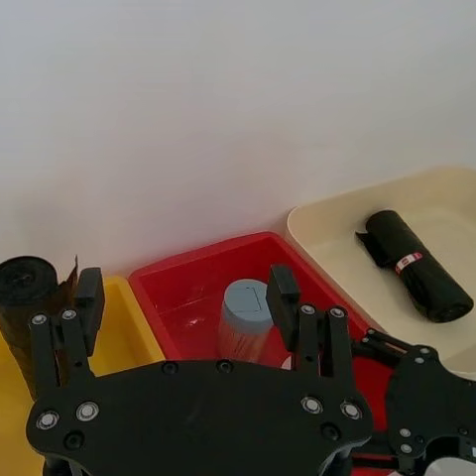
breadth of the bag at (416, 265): 0.049 m
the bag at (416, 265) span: 0.176 m
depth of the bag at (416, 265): 0.486 m
